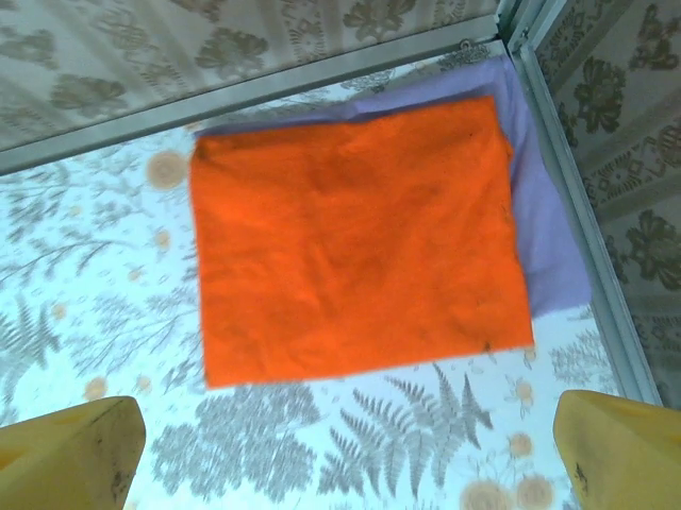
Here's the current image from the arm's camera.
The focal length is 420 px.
(1) Estimate how far from the lens the lavender t-shirt near [548, 211] is. Give it in metres. No need to be exact.
Solution: 0.34 m.
(2) Please compare the spot at pixel [26, 214] and the spot at pixel [520, 248] and say which is nearer to the camera.
Solution: The spot at pixel [520, 248].
(3) The spot at pixel [566, 306]: less than 0.1 m from camera?
Solution: No.
(4) Need depth of the spot at pixel [377, 271] from the camera. Give it in metres. No need to be exact.
Solution: 0.33 m.
(5) How far into the scene is the spot at pixel [588, 321], counting from the camera? Give it in metres. No need to be exact.
Solution: 0.35 m.
(6) Compute the norm of the vector from the lavender t-shirt near [548, 211] to the spot at pixel [588, 321]. Give it in metres. No need to be exact.
Solution: 0.10 m.
(7) Can you tell how far the spot at pixel [262, 329] is from the camera? Give it in metres. No need to be exact.
Solution: 0.33 m.
